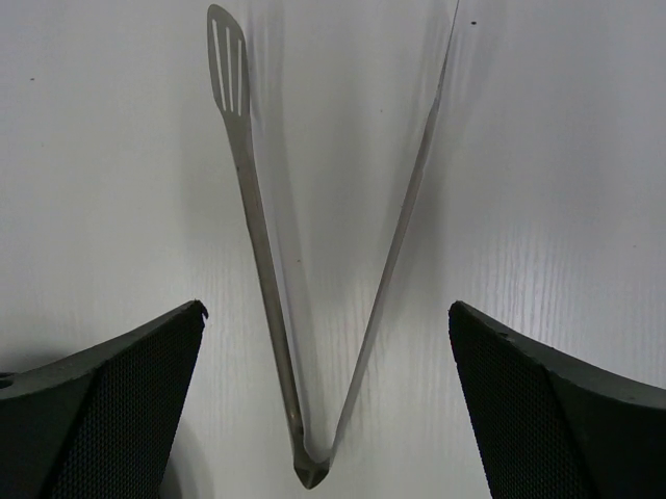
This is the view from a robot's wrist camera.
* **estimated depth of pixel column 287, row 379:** 0.253 metres
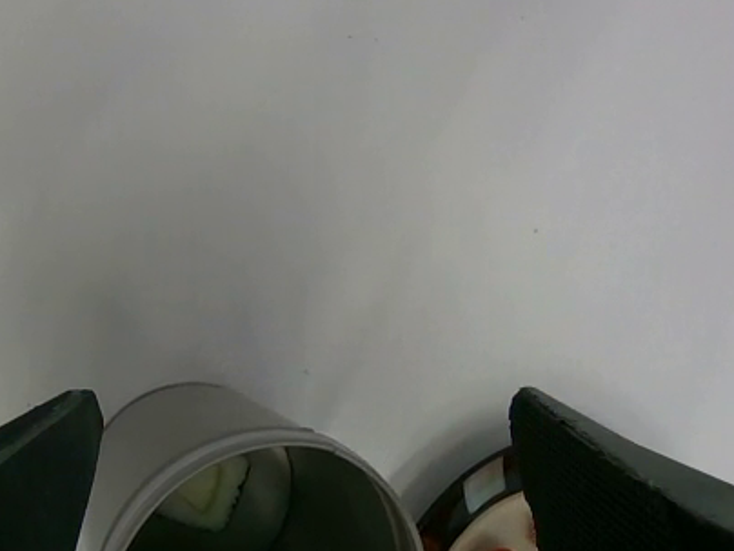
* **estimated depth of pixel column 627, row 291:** 0.455 metres
